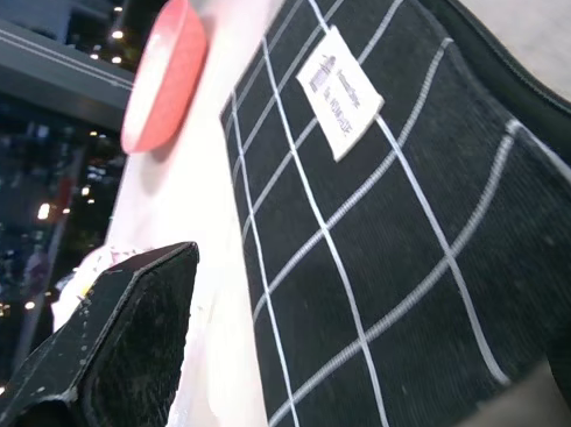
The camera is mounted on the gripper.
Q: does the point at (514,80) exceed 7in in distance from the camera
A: No
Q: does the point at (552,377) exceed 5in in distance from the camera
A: No
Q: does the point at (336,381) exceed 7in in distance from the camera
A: No
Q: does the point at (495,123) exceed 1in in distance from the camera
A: Yes
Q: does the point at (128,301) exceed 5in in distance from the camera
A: No
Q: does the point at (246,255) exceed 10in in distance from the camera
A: No
